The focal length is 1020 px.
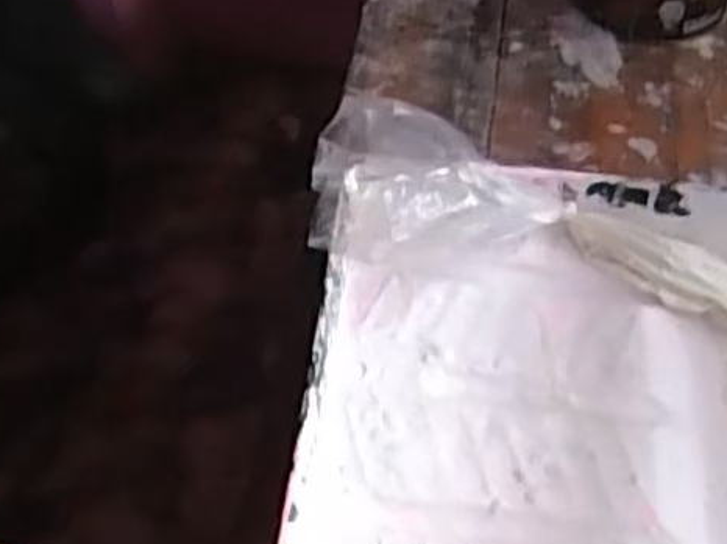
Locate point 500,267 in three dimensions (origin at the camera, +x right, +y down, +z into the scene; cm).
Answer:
(9.0, -0.3, 66.6)

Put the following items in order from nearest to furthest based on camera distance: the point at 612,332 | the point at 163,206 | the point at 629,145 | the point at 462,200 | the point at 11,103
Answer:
the point at 462,200 → the point at 612,332 → the point at 629,145 → the point at 11,103 → the point at 163,206

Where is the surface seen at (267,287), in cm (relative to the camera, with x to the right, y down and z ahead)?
(-14.8, 2.3, 164.7)

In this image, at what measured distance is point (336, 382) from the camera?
1.980ft

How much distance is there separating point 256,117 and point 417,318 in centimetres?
122.8

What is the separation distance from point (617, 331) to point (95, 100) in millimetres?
796

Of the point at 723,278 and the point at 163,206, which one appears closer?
the point at 723,278

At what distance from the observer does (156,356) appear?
158.5 centimetres

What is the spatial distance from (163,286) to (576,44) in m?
0.96

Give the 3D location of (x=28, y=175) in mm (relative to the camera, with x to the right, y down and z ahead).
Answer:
(-525, -156, 1677)

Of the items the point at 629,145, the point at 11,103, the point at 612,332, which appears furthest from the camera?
the point at 11,103

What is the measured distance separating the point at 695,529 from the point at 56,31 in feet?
2.90

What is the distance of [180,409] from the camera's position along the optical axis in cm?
153.2

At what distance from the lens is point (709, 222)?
67.8 centimetres

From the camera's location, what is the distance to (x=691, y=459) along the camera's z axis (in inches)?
23.68

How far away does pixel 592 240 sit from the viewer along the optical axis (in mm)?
667

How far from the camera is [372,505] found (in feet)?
1.84

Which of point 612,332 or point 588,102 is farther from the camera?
point 588,102

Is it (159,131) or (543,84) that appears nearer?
(543,84)

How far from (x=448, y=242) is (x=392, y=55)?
248 mm

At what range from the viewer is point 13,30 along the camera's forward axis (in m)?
1.15

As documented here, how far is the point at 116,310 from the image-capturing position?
1.63 metres

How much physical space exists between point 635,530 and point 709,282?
0.18 metres
